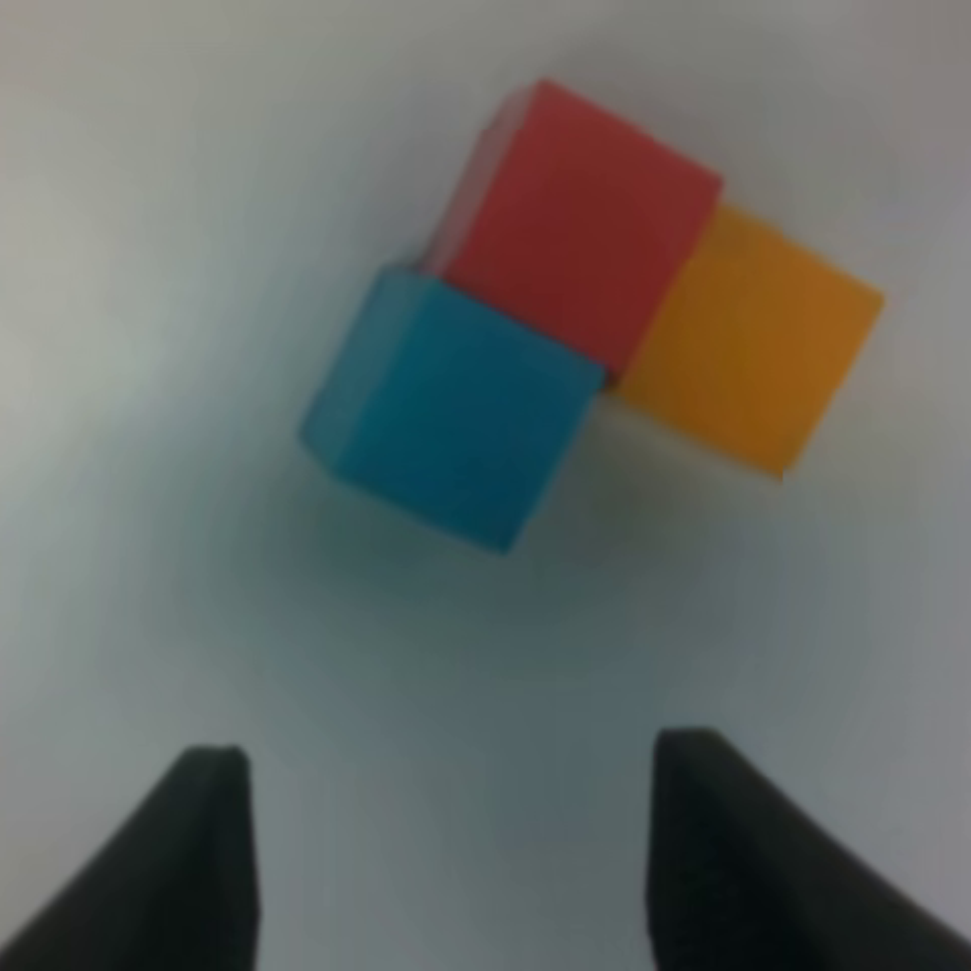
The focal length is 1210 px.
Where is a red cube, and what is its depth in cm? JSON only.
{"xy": [595, 213], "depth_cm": 22.3}
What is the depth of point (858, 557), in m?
0.289
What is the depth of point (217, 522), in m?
0.265
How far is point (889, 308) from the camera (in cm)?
27.9
